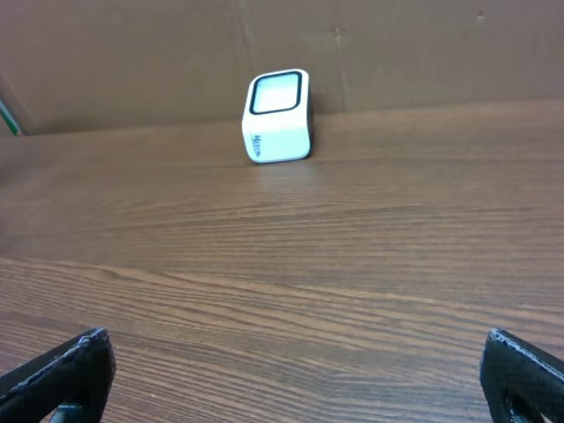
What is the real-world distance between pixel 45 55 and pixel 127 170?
0.38 meters

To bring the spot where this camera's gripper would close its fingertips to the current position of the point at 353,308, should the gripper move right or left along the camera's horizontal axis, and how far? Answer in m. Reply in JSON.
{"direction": "right", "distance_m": 0.054}

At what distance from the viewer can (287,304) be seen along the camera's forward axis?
323mm

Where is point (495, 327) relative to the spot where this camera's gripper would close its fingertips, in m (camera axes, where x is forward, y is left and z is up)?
(0.168, -0.148, -0.048)

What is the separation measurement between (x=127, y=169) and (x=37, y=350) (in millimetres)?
348

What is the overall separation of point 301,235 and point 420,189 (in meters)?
0.14

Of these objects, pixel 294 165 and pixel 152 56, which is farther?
pixel 152 56

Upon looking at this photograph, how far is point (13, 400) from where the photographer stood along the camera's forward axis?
0.215ft

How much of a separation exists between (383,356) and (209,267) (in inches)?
7.57

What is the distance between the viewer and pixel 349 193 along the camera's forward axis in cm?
43.8

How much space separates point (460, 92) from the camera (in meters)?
0.56

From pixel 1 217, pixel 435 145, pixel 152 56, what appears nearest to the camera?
pixel 435 145

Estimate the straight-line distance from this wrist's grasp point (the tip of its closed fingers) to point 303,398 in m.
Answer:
0.18

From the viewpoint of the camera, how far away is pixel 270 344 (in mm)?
294

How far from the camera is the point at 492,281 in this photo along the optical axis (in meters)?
0.29

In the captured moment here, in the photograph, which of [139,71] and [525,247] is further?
[139,71]

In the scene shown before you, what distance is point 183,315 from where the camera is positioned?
1.116 ft

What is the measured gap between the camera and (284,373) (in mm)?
273

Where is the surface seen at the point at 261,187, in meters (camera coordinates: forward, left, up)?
(0.491, 0.026, 0.031)

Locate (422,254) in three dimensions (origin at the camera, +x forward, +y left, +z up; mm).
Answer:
(335, -125, -38)

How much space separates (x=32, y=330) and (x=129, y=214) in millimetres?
182

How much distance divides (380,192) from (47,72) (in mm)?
769

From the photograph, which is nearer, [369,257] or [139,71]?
[369,257]

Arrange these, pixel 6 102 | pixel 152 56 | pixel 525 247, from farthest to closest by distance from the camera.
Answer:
pixel 6 102 > pixel 152 56 > pixel 525 247

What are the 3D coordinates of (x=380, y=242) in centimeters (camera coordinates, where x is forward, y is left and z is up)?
(36.0, -9.4, -3.0)

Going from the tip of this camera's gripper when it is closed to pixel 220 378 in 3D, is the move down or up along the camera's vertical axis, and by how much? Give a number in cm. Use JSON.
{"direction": "down", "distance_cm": 8.9}

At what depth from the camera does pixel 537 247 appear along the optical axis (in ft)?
1.02
